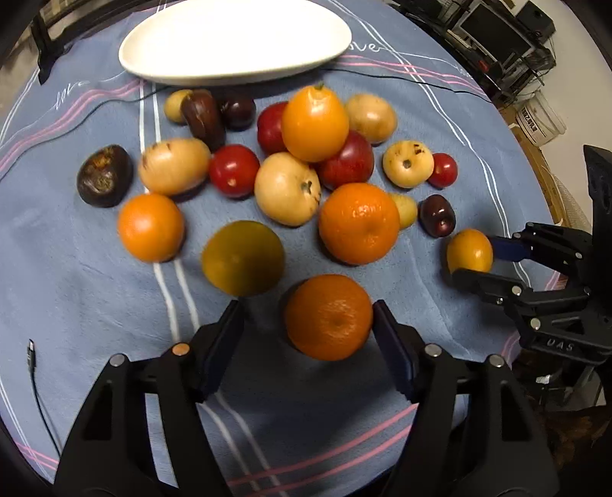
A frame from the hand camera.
- Has the oval white plate seen at column 230, row 46 got more than 4 inches of space between it and the camera? (yes/no)
= Yes
- When you look at this photo, can you tell me which of the two, the point at column 405, row 317 or the greenish fruit seen at column 243, row 258, is positioned farther away from the camera that took it?
= point at column 405, row 317
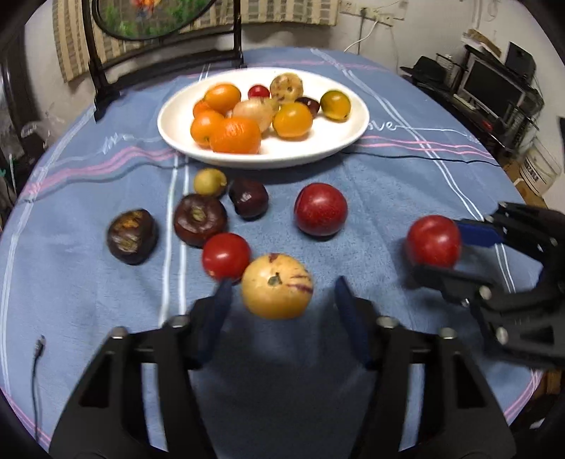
- Has the point at column 352, row 99 got more than 20 inches of space between it and the camera? (yes/no)
= No
- When you look at this photo, can you tell me which of the two, the blue striped tablecloth seen at column 388, row 197 or the point at column 245, row 319, is positioned farther away from the camera that took it?
= blue striped tablecloth seen at column 388, row 197
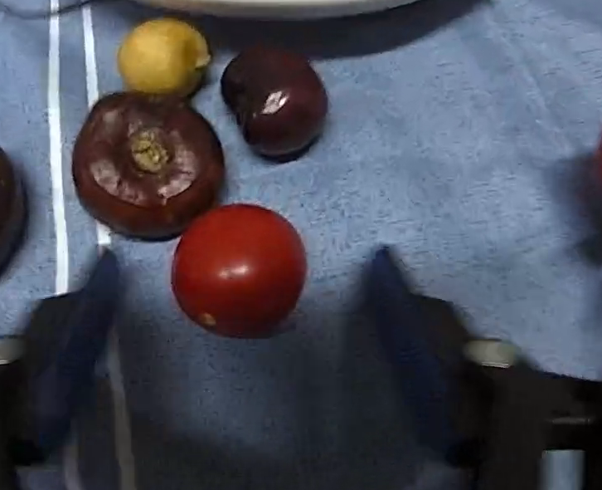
- Has the small yellow fruit seen at column 162, row 56 got more than 11 inches of space between it and the camera? (yes/no)
= No
- When you look at this photo, can you tell me which of the two, the point at column 410, row 371 or the dark plum seen at column 274, row 101, is positioned farther away from the camera that took it?
= dark plum seen at column 274, row 101
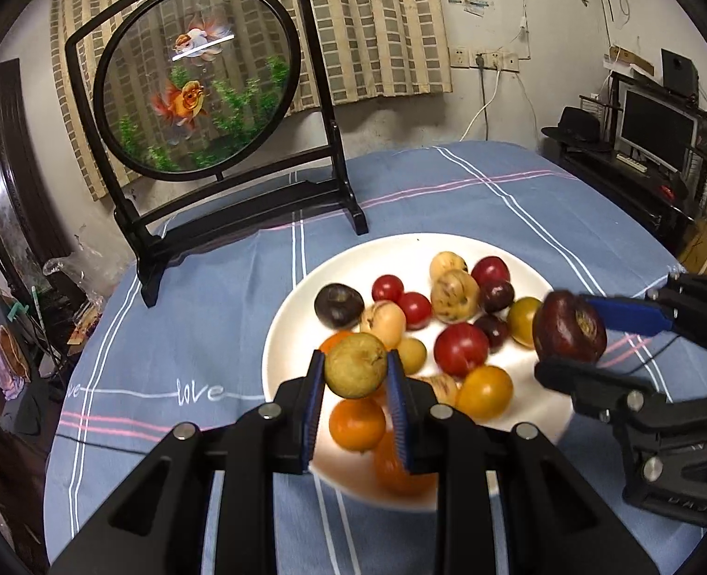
- Has the point at column 296, row 410 got more than 2.1 inches of space between it and the camera? (yes/no)
= Yes
- When you look at this photo, can you tell me which of the two, the blue striped tablecloth seen at column 215, row 287 or the point at column 567, row 119, is positioned farther away from the camera that took it?
= point at column 567, row 119
